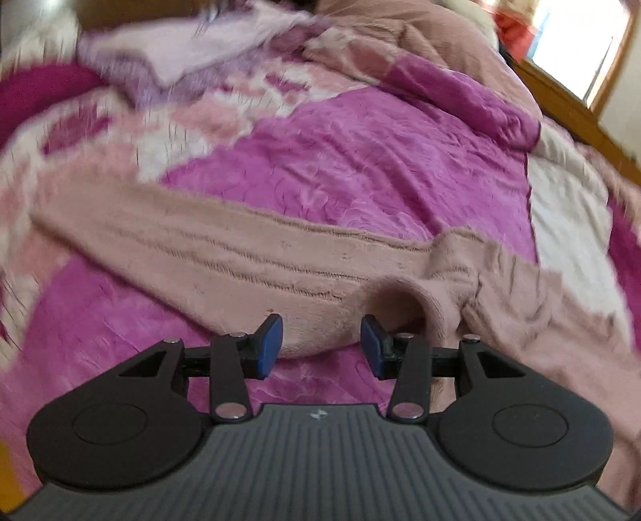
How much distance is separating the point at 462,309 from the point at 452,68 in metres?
0.984

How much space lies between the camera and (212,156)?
288 millimetres

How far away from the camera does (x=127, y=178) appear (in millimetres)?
233

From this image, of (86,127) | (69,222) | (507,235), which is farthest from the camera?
(507,235)

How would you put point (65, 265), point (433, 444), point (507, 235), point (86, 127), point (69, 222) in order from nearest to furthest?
point (433, 444), point (65, 265), point (69, 222), point (86, 127), point (507, 235)

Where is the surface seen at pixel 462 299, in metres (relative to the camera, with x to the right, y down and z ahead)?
(0.102, 0.035, 0.197)

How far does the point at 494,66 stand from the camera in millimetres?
824

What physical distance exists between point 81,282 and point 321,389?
17.9 cm

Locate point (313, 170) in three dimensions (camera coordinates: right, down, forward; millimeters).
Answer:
(-7, -87, 313)

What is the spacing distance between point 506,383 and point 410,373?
2.7cm

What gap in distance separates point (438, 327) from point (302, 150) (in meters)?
0.255

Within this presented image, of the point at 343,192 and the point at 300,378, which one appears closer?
the point at 300,378

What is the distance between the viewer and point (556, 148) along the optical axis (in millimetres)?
530

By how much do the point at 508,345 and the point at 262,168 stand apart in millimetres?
278

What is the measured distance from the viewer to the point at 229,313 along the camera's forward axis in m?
0.176

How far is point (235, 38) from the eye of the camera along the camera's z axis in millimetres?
475

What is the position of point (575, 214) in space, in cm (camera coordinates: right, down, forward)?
(54.8, -8.0, 46.7)

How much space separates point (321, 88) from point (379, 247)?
42.6cm

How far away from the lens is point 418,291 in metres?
0.158

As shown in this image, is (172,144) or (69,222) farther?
(172,144)

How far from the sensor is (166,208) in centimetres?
21.7

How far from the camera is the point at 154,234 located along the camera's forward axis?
0.655 feet
